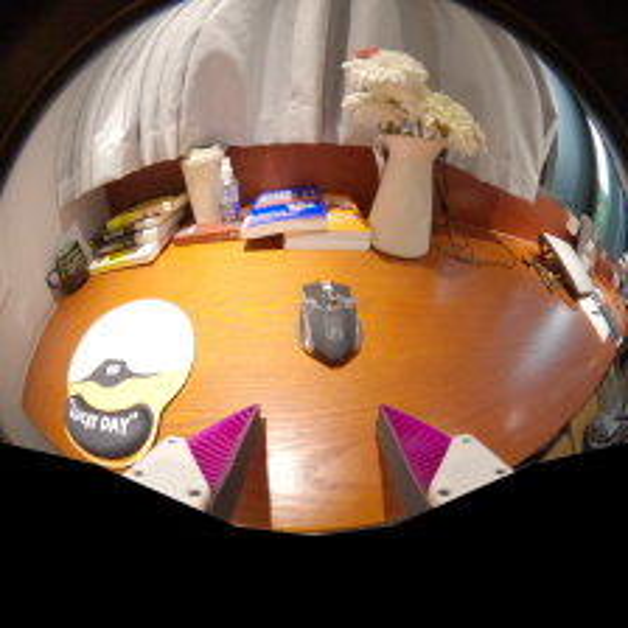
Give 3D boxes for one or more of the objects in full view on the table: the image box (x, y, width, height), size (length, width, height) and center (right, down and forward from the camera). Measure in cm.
1. black computer mouse: [297, 280, 65, 84], [11.0, 6.2, 3.8], [1.3, 0.7, 27.0] cm

